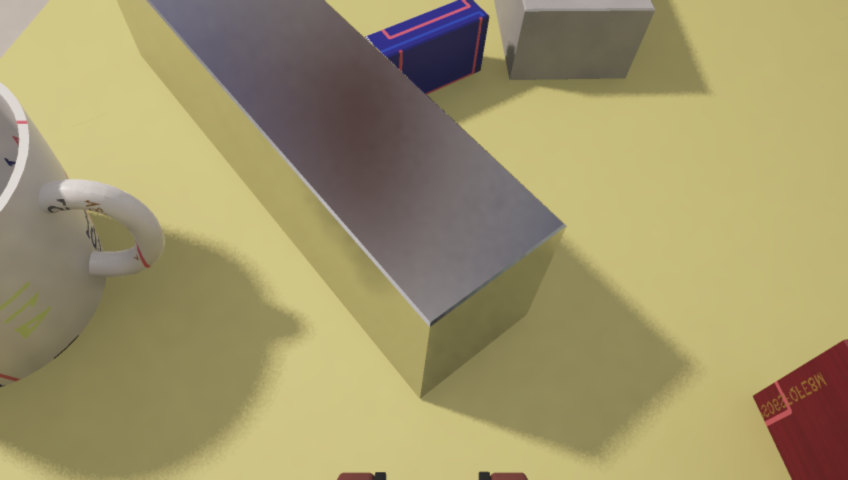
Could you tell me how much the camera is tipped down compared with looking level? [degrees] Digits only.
59
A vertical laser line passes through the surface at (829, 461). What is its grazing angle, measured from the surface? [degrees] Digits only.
0
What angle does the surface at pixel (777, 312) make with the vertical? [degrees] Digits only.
90
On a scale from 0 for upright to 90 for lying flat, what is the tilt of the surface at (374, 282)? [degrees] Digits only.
0
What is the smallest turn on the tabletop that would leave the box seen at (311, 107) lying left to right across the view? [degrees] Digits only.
51
